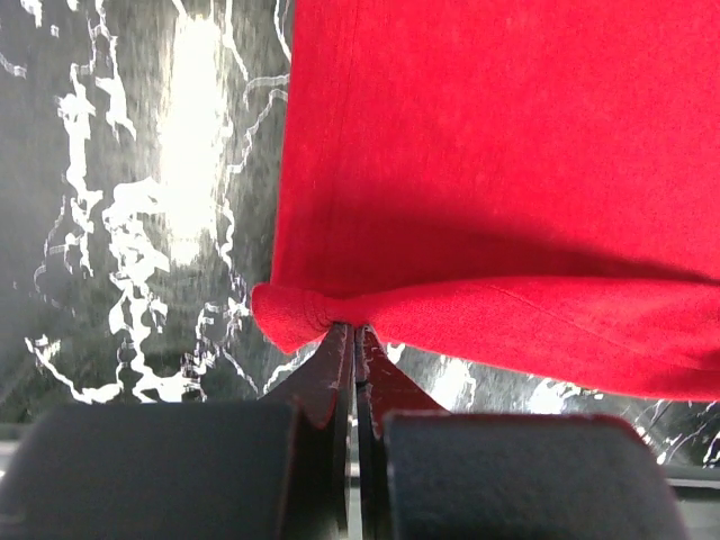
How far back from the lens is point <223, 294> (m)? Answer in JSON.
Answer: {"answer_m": 0.217}
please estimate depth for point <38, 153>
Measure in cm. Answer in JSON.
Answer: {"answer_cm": 17.4}
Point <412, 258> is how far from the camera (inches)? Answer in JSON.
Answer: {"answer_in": 8.2}
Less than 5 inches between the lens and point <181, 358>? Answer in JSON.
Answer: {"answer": false}
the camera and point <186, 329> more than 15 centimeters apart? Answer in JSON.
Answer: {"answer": true}
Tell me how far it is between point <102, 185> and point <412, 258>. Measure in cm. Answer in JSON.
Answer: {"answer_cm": 13.9}
